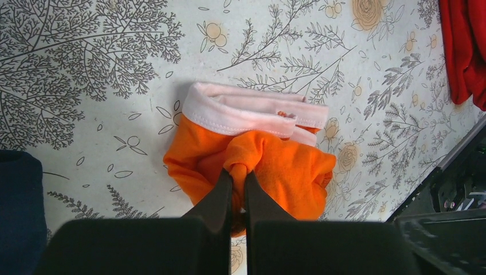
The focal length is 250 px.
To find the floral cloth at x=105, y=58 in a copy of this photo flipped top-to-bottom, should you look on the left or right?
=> left
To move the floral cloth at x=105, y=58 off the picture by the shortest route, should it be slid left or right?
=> left
